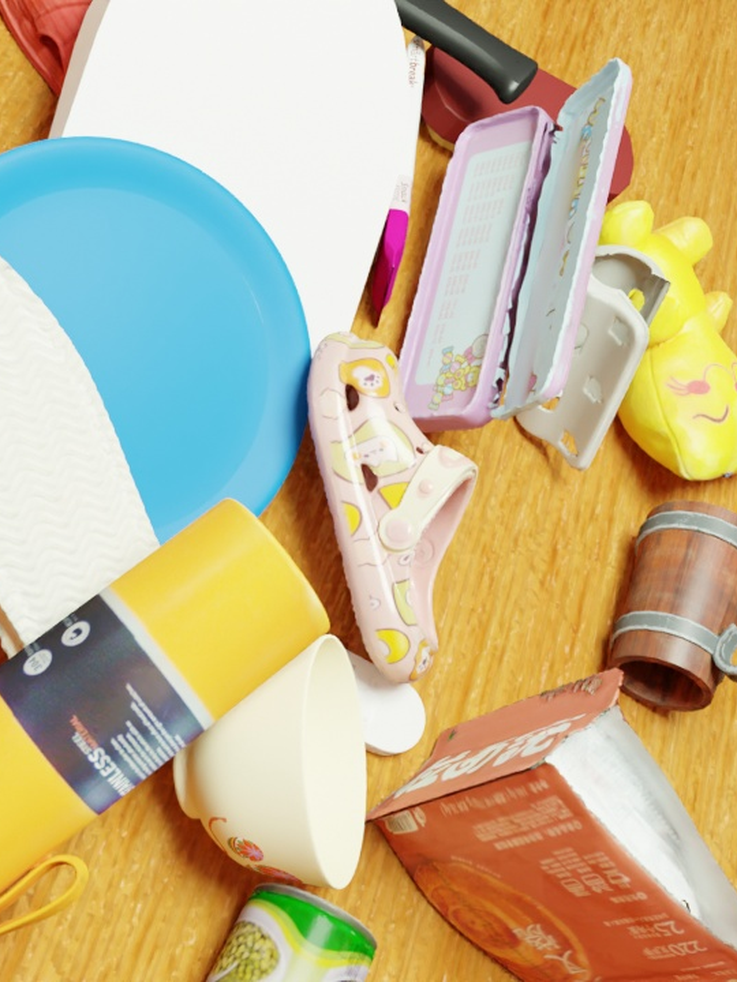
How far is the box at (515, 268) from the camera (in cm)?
73.8
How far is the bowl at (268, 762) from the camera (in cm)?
60.0
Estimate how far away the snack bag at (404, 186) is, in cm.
79.7
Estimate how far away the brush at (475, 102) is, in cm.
89.0
